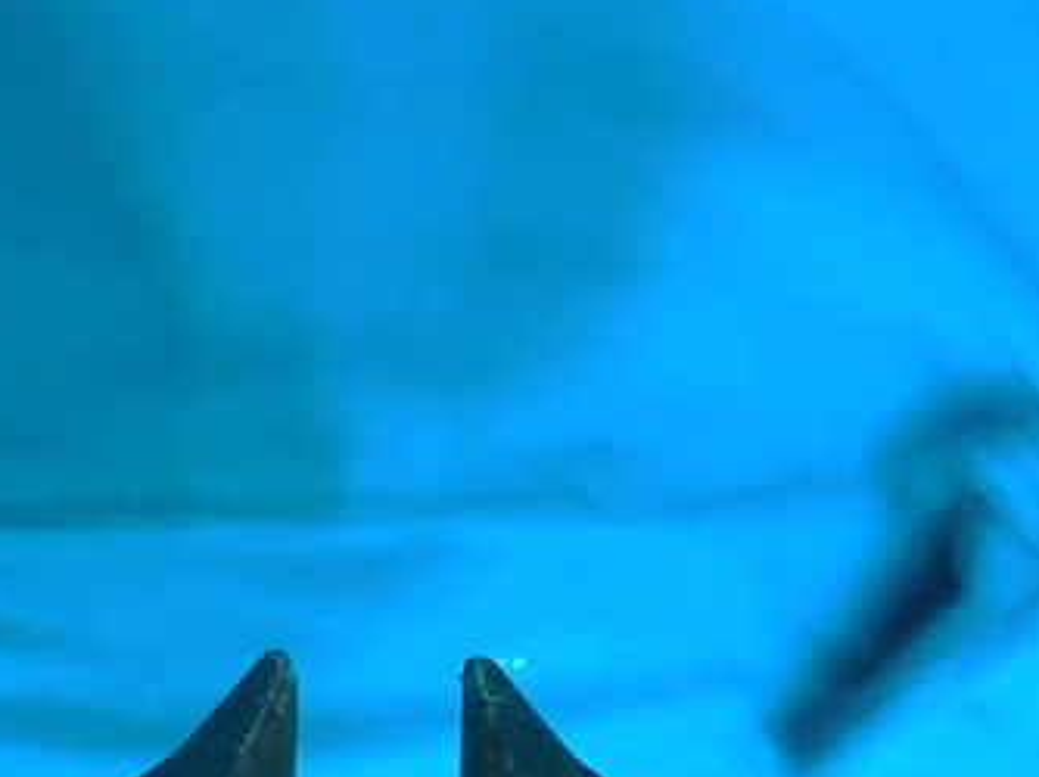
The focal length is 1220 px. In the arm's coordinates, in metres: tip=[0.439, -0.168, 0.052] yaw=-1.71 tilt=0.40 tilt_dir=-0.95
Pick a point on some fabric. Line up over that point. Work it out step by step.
Fabric: at (13, 247)
Where the gripper would land: (307, 529)
Error right in the picture ≈ -0.034 m
Error up in the picture ≈ 0.048 m
Picture right, in the arm's axes = (cos(yaw), sin(yaw)) = (cos(-1.71), sin(-1.71)) = (-0.139, -0.990)
Picture up, in the arm's axes = (-sin(yaw), cos(yaw)) = (0.990, -0.139)
Move = error right * picture right + error up * picture up = -0.034 * (-0.139, -0.990) + 0.048 * (0.990, -0.139) = (0.052, 0.027) m
Goal = tip + move = (0.439, -0.168) + (0.052, 0.027) = (0.491, -0.141) m
Distance to move = sqrt(0.052^2 + 0.027^2) = 0.059 m
Lined up to begin with (within 0.02 m)? 0.059 >= 0.02, so no
